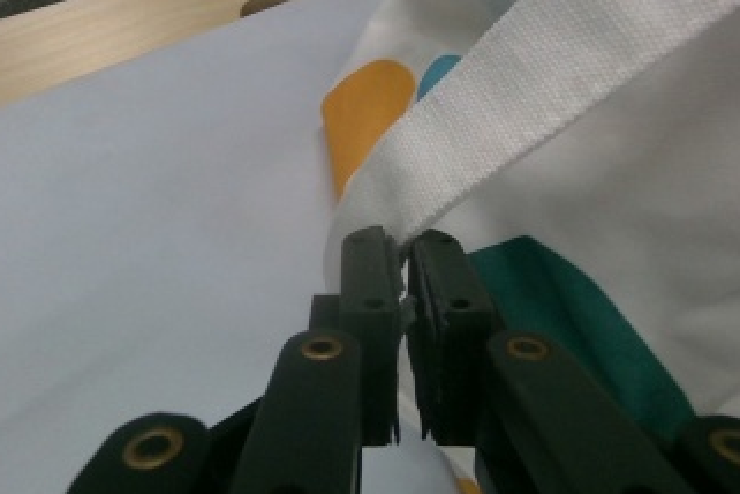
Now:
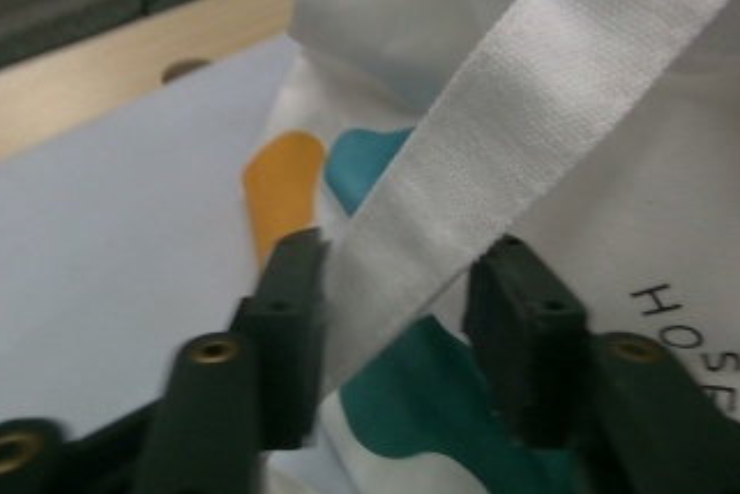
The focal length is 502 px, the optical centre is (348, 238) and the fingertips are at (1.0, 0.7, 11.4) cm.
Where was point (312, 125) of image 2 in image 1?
[401, 54]
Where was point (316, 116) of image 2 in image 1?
[406, 45]
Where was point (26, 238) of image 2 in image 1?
[110, 151]
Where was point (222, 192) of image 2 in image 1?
[301, 122]
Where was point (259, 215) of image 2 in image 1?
[340, 143]
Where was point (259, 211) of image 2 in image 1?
[340, 138]
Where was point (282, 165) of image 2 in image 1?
[367, 93]
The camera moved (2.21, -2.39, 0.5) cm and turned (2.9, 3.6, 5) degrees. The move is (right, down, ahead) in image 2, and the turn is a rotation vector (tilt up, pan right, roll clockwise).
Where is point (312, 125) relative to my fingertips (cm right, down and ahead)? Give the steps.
Match in image 1: (401, 54)
Lens distortion: small
Corrected for the turn = (401, 54) rotated by (-2.9, -3.6, -5) degrees = (354, 80)
Shift in y = 80 - 125 = -45 px
Pixels from centre = 80 - 238 = -158 px
Depth = (focal length * move down - pixels from centre * move ahead) / shift = (502 * (-2.39) - (-158) * 0.5) / (-45) = (-1199.78 - (-79)) / (-45) = -1120.78 / (-45) = 24.9 cm
Right of the camera = (x - centre x) * depth / focal length = (312 - 348) * 24.9 / 502 = -1.8 cm
Down from the camera = (y - centre y) * depth / focal length = (125 - 238) * 24.9 / 502 = -5.6 cm
Offset = (right, down, depth) - fingertips = (-1.8, -5.6, 24.9) - (1.0, 0.7, 11.4) = (-2.8, -6.3, 13.5) cm
If I closed now, would that point be between the fingertips? no
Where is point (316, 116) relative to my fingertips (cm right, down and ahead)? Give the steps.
Match in image 1: (406, 45)
Lens distortion: small
Corrected for the turn = (406, 45) rotated by (-2.9, -3.6, -5) degrees = (358, 72)
Shift in y = 72 - 116 = -44 px
Pixels from centre = 72 - 238 = -166 px
Depth = (focal length * move down - pixels from centre * move ahead) / shift = (502 * (-2.39) - (-166) * 0.5) / (-44) = (-1199.78 - (-83)) / (-44) = -1116.78 / (-44) = 25.4 cm
Right of the camera = (x - centre x) * depth / focal length = (316 - 348) * 25.4 / 502 = -1.6 cm
Down from the camera = (y - centre y) * depth / focal length = (116 - 238) * 25.4 / 502 = -6.2 cm
Offset = (right, down, depth) - fingertips = (-1.6, -6.2, 25.4) - (1.0, 0.7, 11.4) = (-2.6, -6.9, 14.0) cm
If I closed now, would that point be between the fingertips? no
